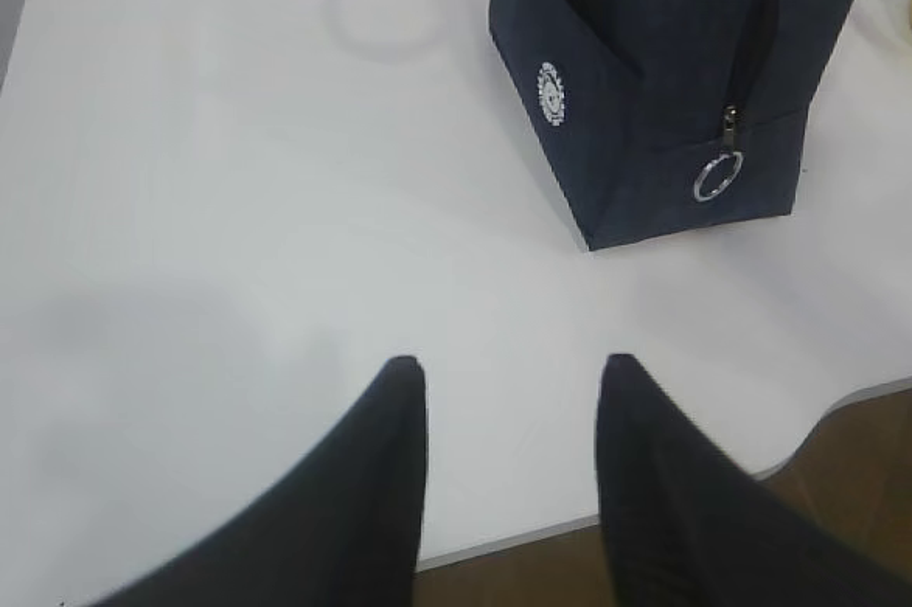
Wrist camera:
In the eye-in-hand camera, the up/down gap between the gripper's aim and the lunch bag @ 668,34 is 1.2 in up.
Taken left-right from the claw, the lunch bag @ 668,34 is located 2.6 in to the right.
